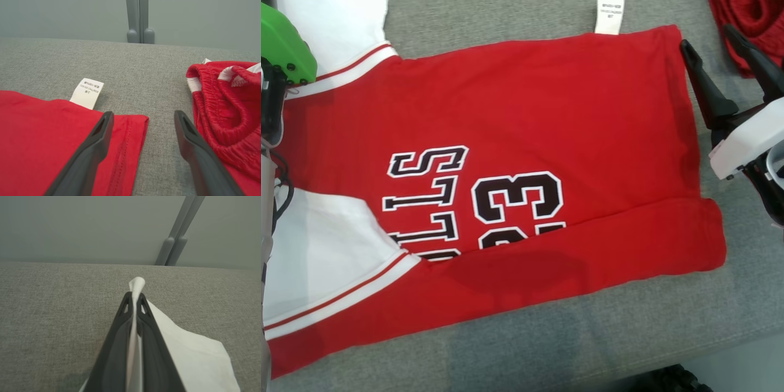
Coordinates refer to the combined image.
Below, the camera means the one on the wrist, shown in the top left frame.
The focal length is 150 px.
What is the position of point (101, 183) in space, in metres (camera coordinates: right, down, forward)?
(-0.021, 0.064, 0.112)

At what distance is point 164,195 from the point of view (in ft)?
0.350

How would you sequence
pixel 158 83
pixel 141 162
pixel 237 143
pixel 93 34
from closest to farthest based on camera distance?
pixel 237 143 < pixel 141 162 < pixel 158 83 < pixel 93 34

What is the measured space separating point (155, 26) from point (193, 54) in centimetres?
33.0

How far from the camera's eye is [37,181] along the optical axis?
0.378ft

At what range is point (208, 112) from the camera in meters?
0.119

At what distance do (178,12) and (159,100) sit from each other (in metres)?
0.415

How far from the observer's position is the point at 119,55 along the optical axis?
0.762ft

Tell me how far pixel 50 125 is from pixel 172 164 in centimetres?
11.3

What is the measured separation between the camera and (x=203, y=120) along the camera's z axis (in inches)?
4.85

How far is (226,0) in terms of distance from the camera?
0.401 m

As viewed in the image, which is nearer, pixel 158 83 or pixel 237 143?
pixel 237 143

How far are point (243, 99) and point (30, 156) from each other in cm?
19.3

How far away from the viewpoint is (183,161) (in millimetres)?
121

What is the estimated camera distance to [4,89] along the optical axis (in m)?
0.188

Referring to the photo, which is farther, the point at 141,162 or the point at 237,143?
the point at 141,162

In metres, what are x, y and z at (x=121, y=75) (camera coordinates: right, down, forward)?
(-0.010, -0.028, 0.195)
